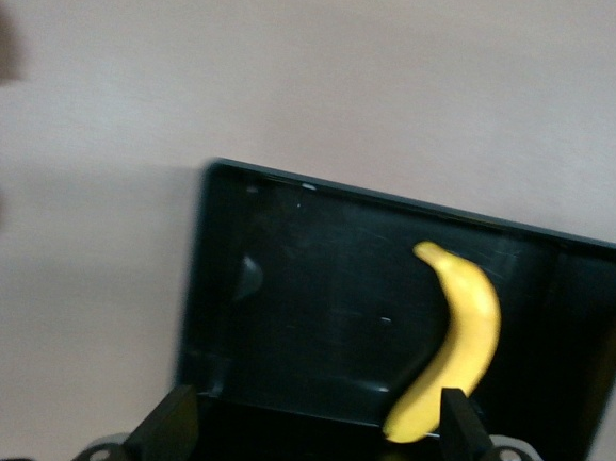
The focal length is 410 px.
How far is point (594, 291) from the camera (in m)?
0.340
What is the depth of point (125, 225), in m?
0.364
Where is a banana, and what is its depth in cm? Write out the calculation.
Pixel: (463, 358)
Edges: (432, 430), (462, 258)
Apparent span = √((462 − 432)² + (430 − 258)²) = 175 px
Real span ≈ 16.3 cm
Distance from the camera = focal length × real span / apparent span = 410 × 16.3 / 175 = 38.2 cm
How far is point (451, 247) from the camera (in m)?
0.378
